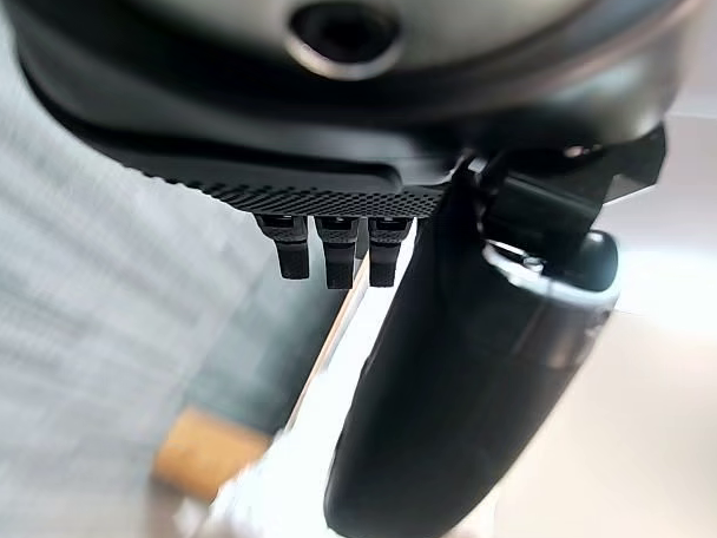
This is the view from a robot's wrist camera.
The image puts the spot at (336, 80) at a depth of 1.9 in.
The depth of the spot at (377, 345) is 2.8 in.
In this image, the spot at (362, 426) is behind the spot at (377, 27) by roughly 1.0 in.
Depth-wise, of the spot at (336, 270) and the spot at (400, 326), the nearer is the spot at (400, 326).
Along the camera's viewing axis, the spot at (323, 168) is 2.5 in out.
